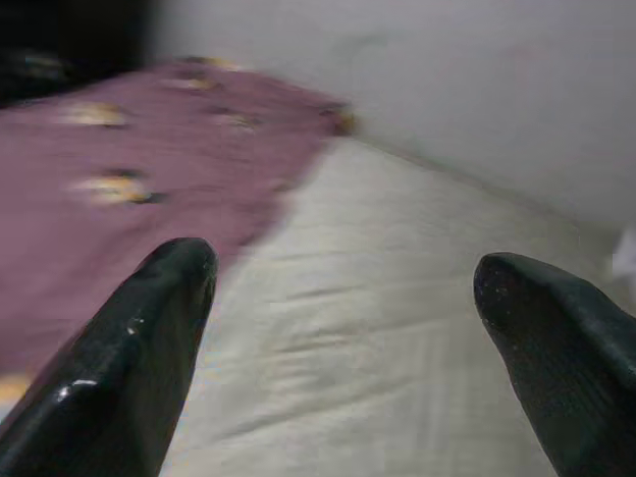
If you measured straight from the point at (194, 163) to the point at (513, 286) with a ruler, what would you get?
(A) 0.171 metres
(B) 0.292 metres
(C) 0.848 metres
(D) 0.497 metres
(C)

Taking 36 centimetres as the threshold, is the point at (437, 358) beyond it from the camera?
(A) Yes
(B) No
(A)

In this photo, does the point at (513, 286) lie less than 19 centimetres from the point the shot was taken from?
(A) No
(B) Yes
(B)

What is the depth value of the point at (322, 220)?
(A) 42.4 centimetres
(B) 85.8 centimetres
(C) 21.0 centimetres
(B)

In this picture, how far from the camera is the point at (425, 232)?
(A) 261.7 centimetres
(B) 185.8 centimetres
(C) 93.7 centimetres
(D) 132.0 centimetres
(C)

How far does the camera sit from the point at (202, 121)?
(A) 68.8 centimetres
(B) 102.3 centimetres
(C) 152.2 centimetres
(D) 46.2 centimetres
(B)

